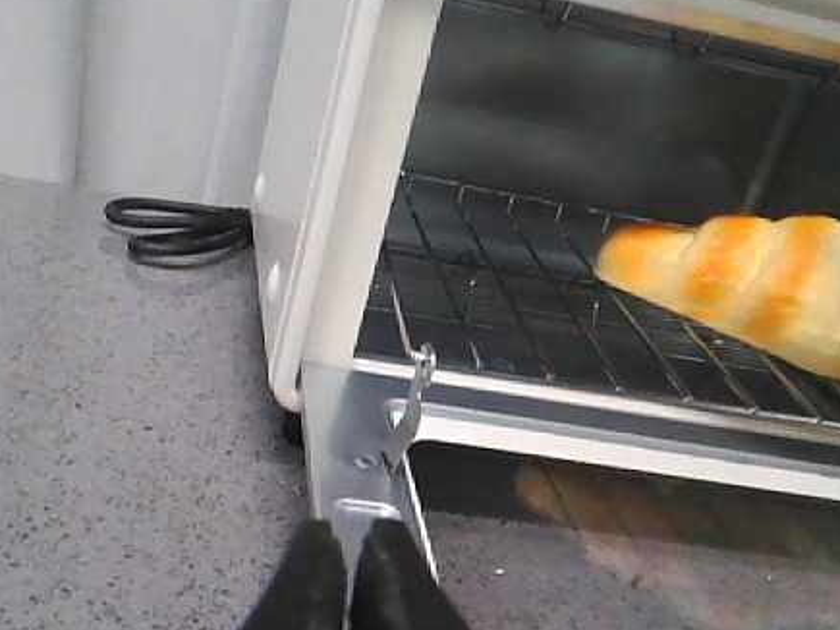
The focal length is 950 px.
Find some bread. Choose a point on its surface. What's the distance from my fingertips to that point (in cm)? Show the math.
Where the fingertips would meet: pixel (351, 589), depth: about 11.6 cm
Bread: pixel (798, 288), depth: about 32.5 cm
Forward = object depth - fingertip depth = 32.5 - 11.6 = 20.9 cm
Right of the fingertips: about 15.1 cm
Down from the fingertips: about -4.3 cm
Straight-line distance = sqrt(forward^2 + right^2 + down^2) = sqrt(20.9^2 + 15.1^2 + (-4.3)^2) = 26.1 cm
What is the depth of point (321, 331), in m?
0.325
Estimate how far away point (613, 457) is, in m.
0.326
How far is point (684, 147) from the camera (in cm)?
51.8
